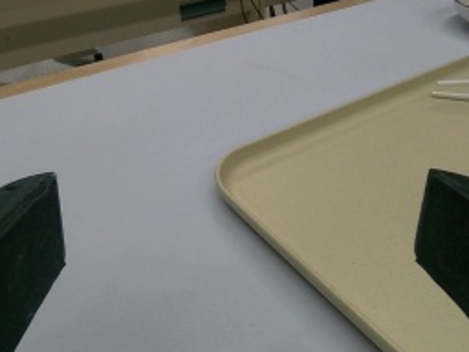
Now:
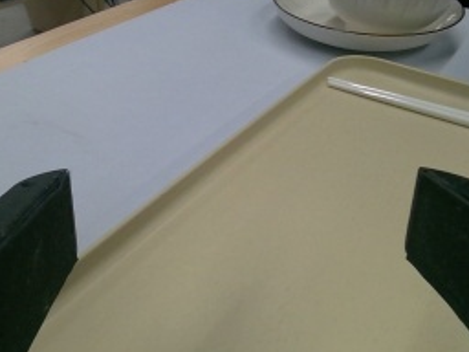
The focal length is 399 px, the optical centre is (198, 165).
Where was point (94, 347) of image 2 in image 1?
[318, 165]
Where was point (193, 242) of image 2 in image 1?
[382, 130]
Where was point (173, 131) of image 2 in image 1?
[361, 78]
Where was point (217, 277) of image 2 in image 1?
[401, 147]
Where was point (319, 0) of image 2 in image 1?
out of view
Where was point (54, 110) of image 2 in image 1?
[268, 62]
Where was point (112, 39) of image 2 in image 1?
[306, 26]
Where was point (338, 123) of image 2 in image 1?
out of view
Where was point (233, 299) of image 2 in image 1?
[414, 158]
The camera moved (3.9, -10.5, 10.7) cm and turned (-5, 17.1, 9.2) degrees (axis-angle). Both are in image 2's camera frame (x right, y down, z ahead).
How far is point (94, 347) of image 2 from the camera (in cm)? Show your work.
Same point in image 1: (318, 165)
Lens distortion: small
Corrected for the turn = (318, 165) rotated by (5, -17.1, -9.2) degrees = (192, 122)
Parallax in y = 122 - 347 = -225 px
Pixels from centre = 122 - 165 = -43 px
Depth = (focal length · move down - pixels from centre · move ahead) / parallax = (399 · (-10.5) - (-43) · 10.7) / (-225) = (-4189.5 - (-460.1)) / (-225) = -3729.4 / (-225) = 16.6 cm
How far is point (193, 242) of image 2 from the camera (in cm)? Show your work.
Same point in image 1: (382, 130)
Lens distortion: small
Corrected for the turn = (382, 130) rotated by (5, -17.1, -9.2) degrees = (244, 81)
Parallax in y = 81 - 242 = -161 px
Pixels from centre = 81 - 165 = -84 px
Depth = (focal length · move down - pixels from centre · move ahead) / parallax = (399 · (-10.5) - (-84) · 10.7) / (-161) = (-4189.5 - (-898.8)) / (-161) = -3290.7 / (-161) = 20.4 cm
